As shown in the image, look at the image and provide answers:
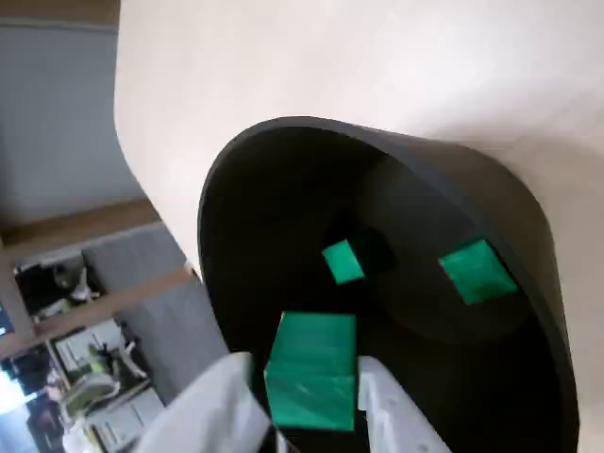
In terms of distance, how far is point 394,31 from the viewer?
0.136 meters

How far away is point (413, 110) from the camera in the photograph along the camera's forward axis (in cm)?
13.9

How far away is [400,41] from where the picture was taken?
13.5 centimetres

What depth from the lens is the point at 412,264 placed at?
6.26 inches

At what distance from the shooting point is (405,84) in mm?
138

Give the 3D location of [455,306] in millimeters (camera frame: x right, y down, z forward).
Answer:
(83, 27, 151)

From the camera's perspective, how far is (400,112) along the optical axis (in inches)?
5.62

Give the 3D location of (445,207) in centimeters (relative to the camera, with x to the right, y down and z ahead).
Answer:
(7.2, -1.7, 14.0)

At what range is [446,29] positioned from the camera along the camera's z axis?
0.403ft

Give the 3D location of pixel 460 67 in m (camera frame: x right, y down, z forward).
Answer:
(0.069, -0.068, 0.123)

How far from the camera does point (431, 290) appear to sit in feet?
0.513

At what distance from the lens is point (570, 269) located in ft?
0.382
